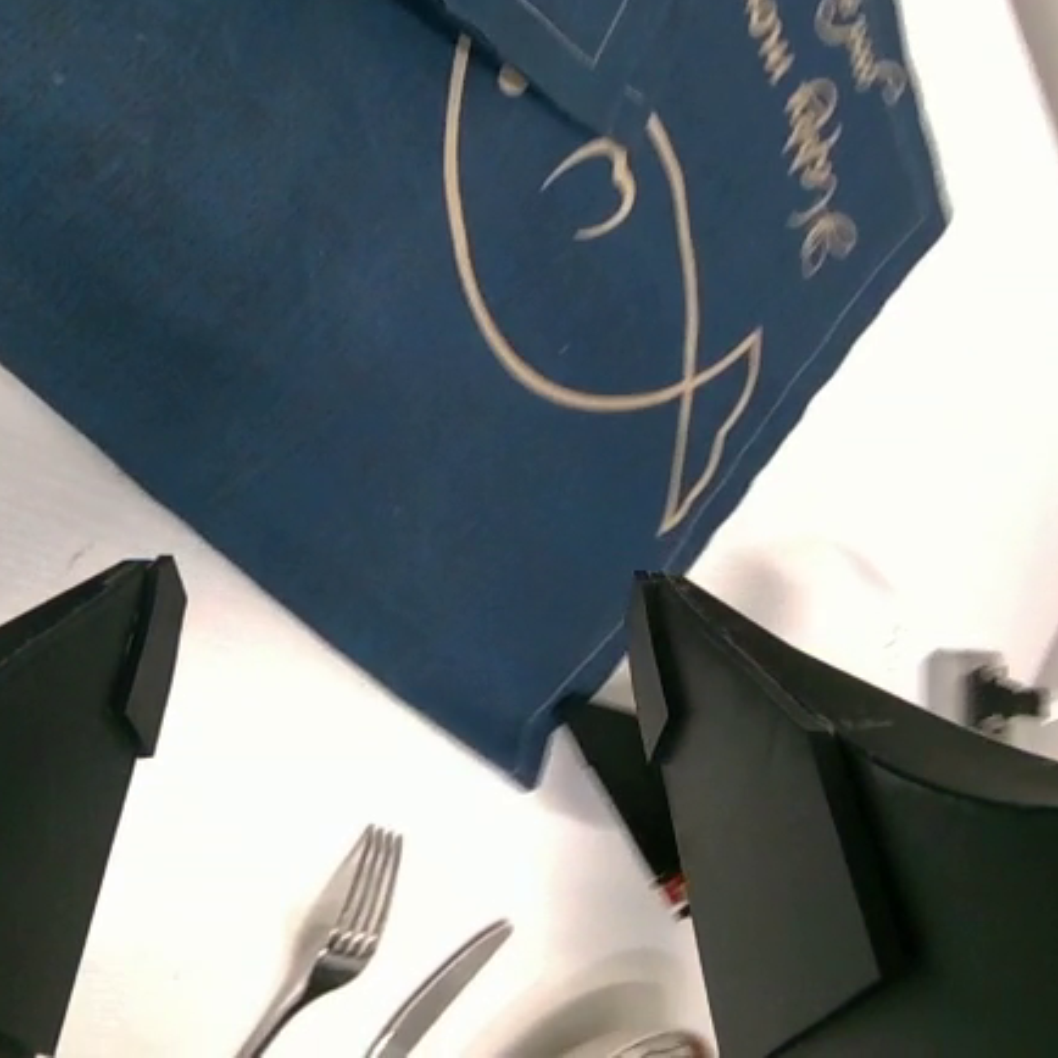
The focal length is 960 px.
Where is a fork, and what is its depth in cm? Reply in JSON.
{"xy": [335, 947], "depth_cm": 36.3}
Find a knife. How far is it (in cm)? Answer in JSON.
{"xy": [440, 990], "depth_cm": 42.7}
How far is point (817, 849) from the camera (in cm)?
8.2
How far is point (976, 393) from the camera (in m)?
0.583
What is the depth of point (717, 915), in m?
0.111
